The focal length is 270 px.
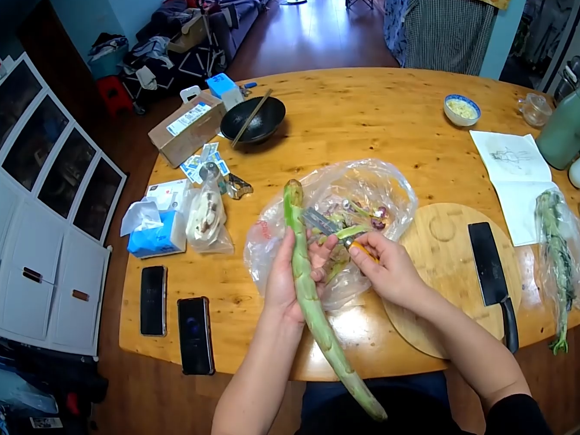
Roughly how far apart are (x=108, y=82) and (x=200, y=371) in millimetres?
2482

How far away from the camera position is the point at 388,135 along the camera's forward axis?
25.12 inches

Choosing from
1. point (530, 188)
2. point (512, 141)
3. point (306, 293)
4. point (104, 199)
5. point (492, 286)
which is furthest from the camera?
point (104, 199)

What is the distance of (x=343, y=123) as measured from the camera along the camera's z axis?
68.1 cm

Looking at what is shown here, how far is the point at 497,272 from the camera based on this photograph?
1.357 ft

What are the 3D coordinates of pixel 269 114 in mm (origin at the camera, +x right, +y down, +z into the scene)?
(-61, -277, 680)

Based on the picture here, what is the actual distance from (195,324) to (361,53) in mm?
2584

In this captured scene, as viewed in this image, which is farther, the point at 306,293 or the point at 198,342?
the point at 198,342

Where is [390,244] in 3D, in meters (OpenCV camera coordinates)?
(0.141, 0.037, 0.357)

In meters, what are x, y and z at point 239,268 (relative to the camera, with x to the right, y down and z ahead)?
(-0.108, 0.105, 0.546)

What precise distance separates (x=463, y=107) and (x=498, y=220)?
0.359m

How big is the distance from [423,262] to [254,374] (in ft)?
1.205

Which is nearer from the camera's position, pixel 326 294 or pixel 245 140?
pixel 326 294

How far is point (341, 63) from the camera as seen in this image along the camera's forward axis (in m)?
2.095

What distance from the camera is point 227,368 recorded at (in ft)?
1.494

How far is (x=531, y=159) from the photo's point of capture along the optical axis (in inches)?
20.50

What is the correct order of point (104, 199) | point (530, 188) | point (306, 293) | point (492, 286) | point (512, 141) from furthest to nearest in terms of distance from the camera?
point (104, 199) > point (512, 141) > point (530, 188) > point (492, 286) > point (306, 293)

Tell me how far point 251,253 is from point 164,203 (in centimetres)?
30.0

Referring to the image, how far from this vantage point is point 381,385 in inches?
19.60

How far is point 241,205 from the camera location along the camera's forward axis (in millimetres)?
623

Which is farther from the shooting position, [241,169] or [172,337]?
[241,169]

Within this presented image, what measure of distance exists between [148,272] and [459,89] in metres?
1.107

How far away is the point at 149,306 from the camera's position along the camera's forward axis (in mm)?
530
